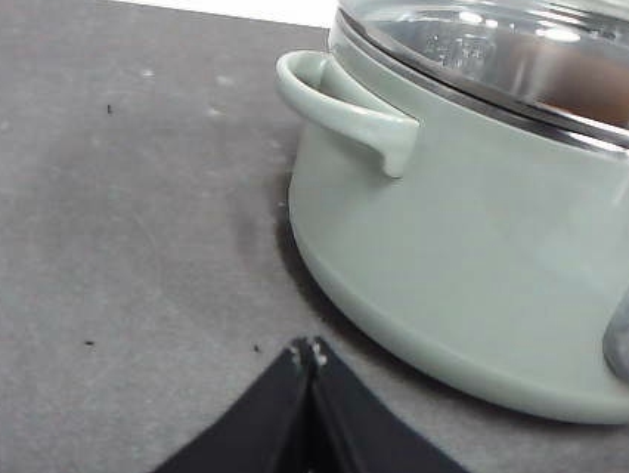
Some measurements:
- What is the depth value of point (582,152)? No need to be exact.
- 22 cm from the camera.
- Estimate how far from the lens point (390,53) is. No need to be exact.
- I'd estimate 26 cm.
- Find the depth of point (372,334). No need to be exact.
- 30 cm.
- Is point (43,253) farther from the camera than point (414,354), or is it the other way around?
- The more distant is point (43,253).
